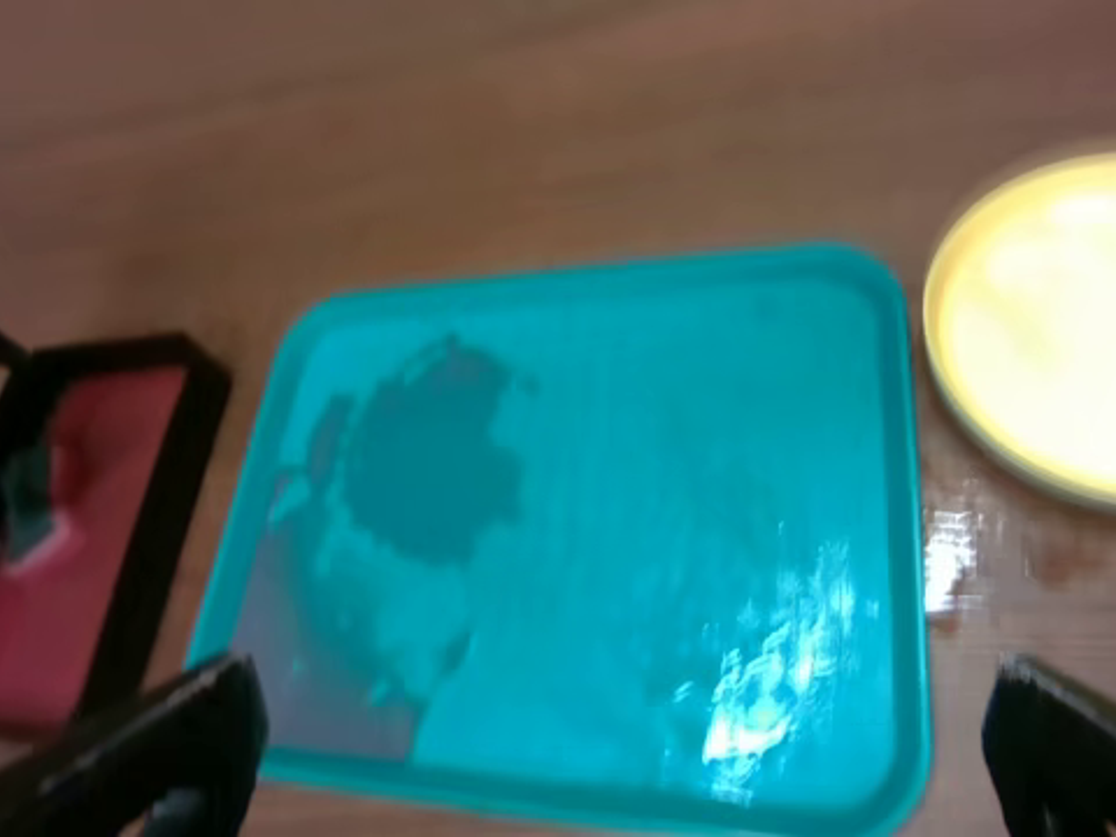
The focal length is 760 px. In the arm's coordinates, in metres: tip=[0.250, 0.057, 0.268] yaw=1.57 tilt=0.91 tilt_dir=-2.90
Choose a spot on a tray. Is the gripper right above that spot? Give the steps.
Tray: pixel (903, 466)
Where the gripper would land: (803, 756)
Error right in the image: about 0.060 m
Error up in the image: about 0.130 m
Image right, in the arm's axes = (cos(yaw), sin(yaw)) = (cos(1.57), sin(1.57)) = (0.001, 1.000)
Image up, in the arm's axes = (-sin(yaw), cos(yaw)) = (-1.000, 0.001)
Move = error right * image right + error up * image up = 0.060 * (0.001, 1.000) + 0.130 * (-1.000, 0.001) = (-0.130, 0.060) m
Target = tip + move = (0.250, 0.057) + (-0.130, 0.060) = (0.120, 0.117) m
Length of the move = sqrt((-0.130)^2 + 0.060^2) = 0.143 m
Lined up (within 0.02 m)? 0.143 >= 0.02, so no
